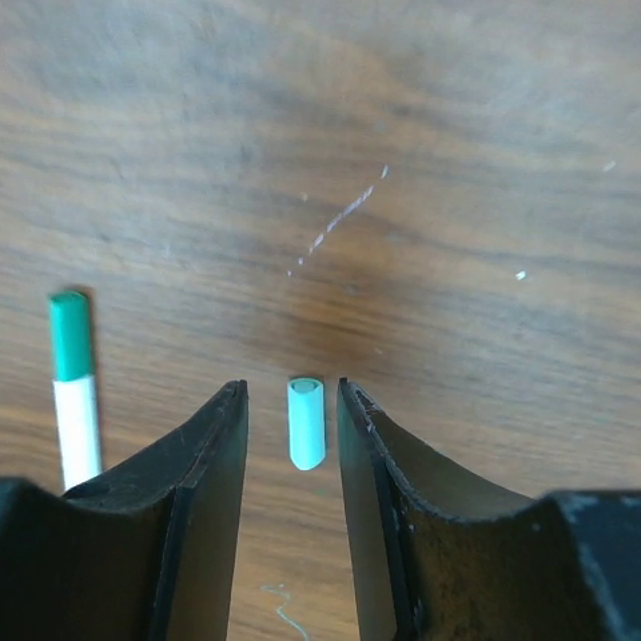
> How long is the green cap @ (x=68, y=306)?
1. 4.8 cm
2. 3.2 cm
2.
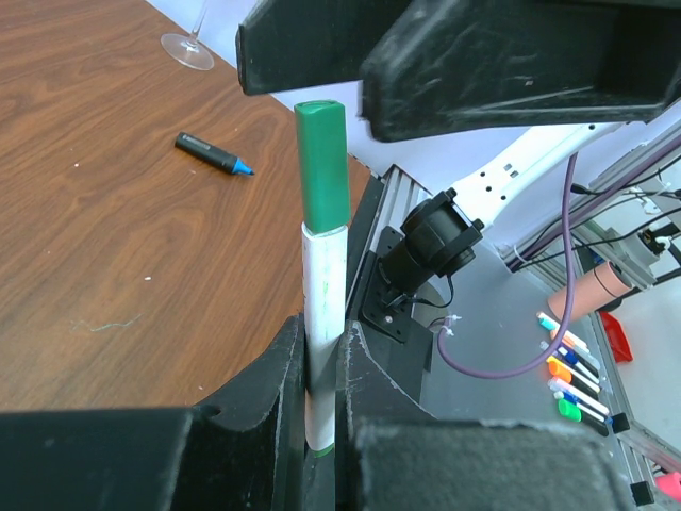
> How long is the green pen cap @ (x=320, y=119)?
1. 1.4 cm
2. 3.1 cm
2.
